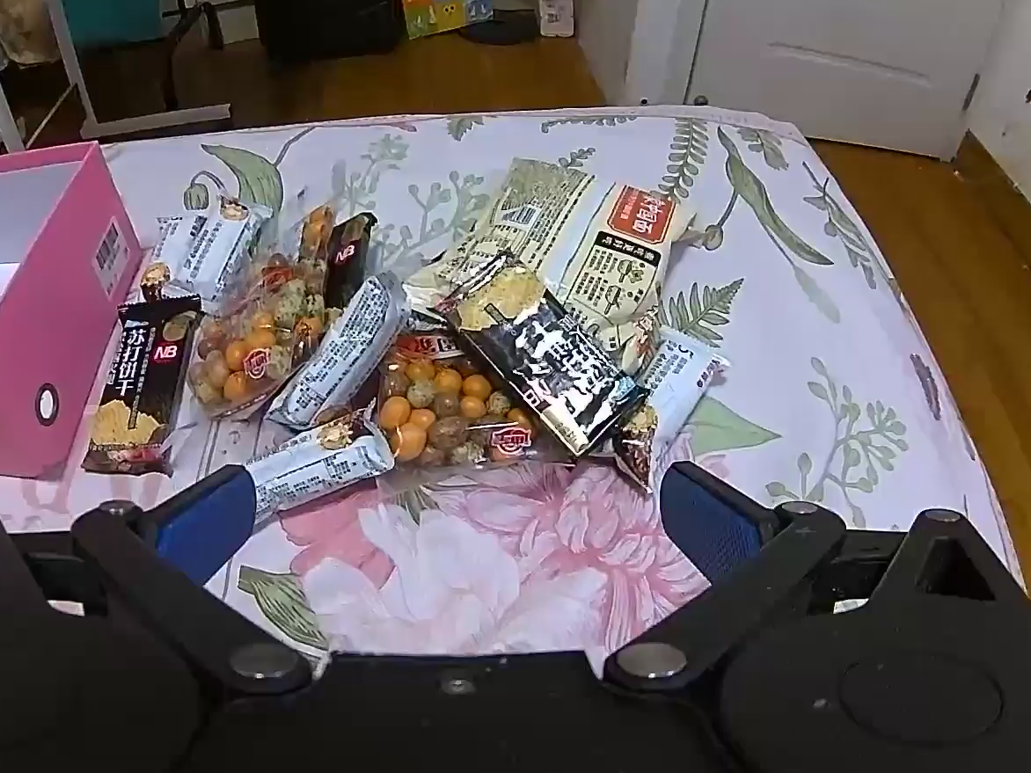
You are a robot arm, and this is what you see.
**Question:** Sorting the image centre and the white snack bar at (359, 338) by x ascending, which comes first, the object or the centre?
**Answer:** the object

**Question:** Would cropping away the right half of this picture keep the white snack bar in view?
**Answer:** yes

